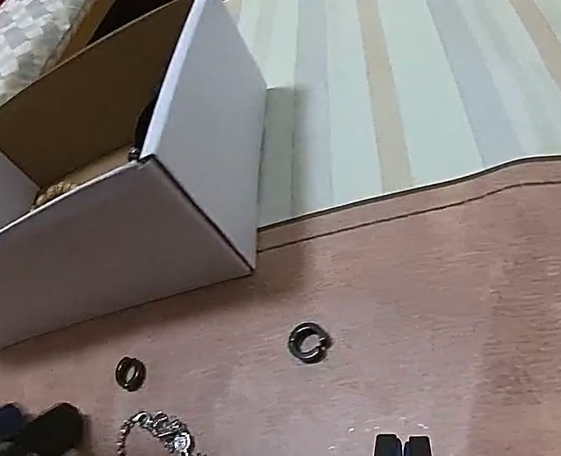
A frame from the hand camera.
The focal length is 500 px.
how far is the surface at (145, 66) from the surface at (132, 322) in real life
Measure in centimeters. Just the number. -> 12.8
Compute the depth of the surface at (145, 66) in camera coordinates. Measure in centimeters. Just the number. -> 24.2
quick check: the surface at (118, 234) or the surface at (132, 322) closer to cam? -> surface at (118, 234)
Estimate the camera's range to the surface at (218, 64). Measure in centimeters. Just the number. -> 19.6
